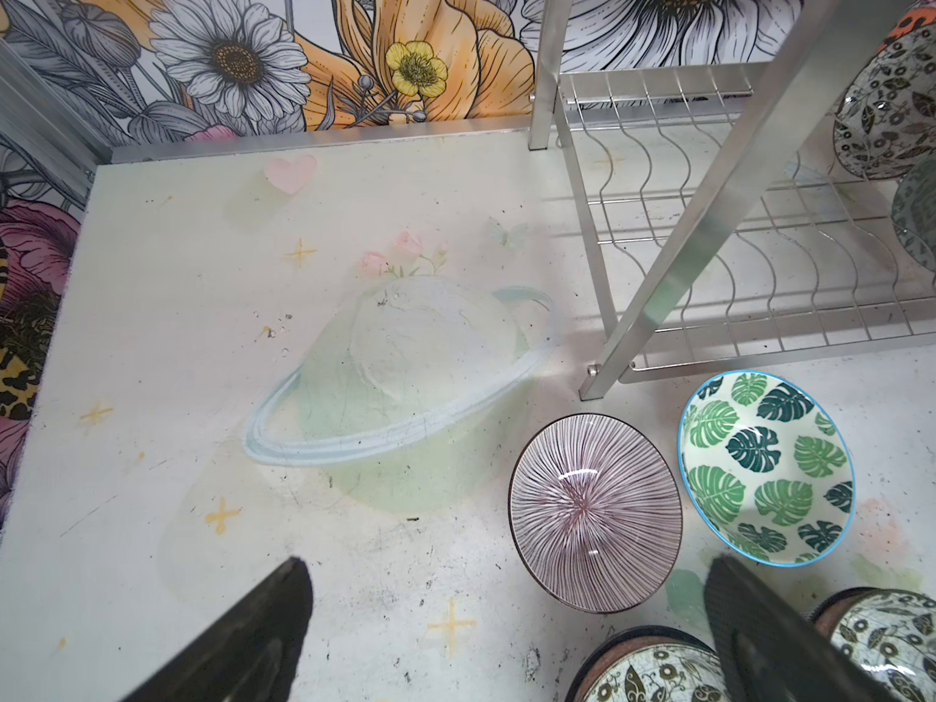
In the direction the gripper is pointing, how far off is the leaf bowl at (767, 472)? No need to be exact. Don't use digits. seven inches
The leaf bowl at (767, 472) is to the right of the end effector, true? yes
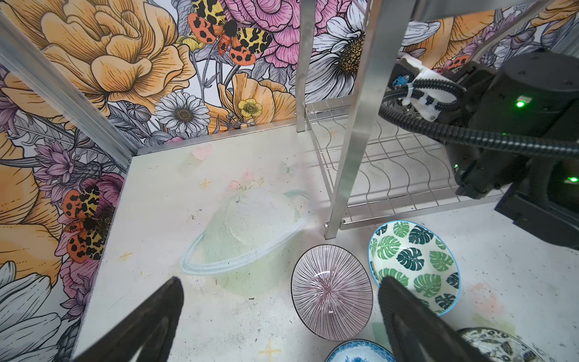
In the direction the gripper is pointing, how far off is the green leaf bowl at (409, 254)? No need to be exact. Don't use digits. seven inches
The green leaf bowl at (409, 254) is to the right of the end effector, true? yes
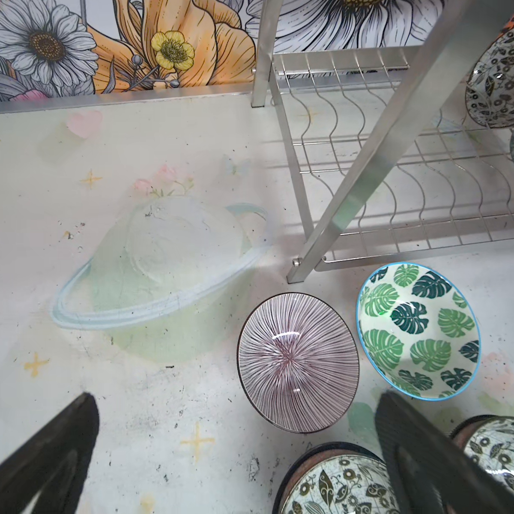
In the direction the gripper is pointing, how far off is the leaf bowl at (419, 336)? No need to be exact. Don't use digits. seven inches
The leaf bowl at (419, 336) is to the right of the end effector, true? yes
